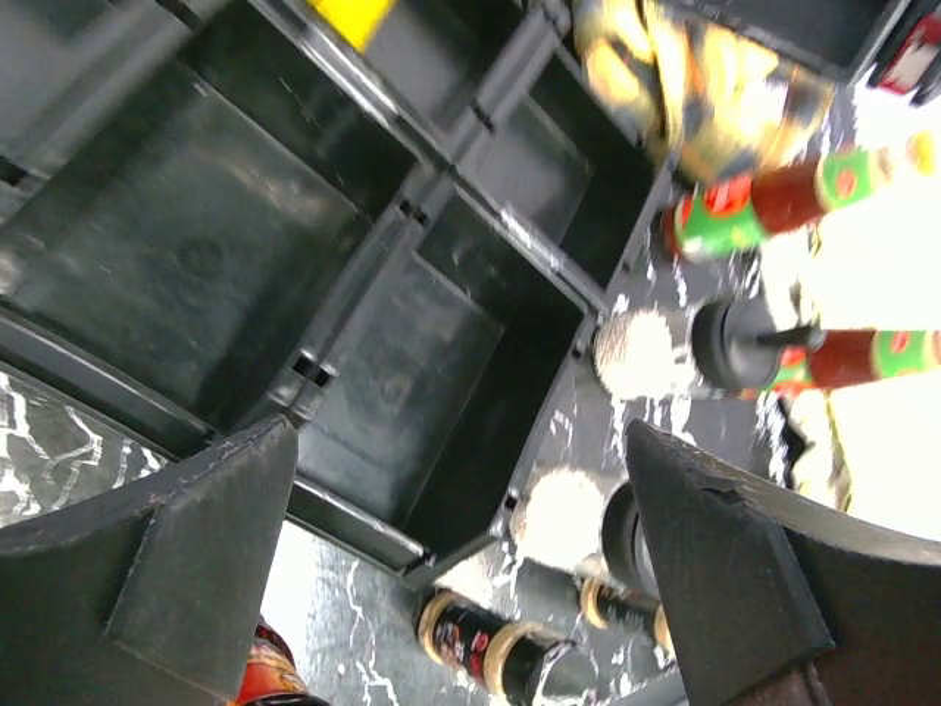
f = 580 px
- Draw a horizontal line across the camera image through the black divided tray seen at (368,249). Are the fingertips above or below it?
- The fingertips appear below the black divided tray seen at (368,249) in the camera image.
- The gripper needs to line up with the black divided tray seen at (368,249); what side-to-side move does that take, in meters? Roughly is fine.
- 0.04 meters to the left.
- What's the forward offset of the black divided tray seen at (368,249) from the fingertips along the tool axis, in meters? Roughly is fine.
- I'd say 0.12 meters.
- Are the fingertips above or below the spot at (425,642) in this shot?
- The fingertips appear above the spot at (425,642) in the shot.
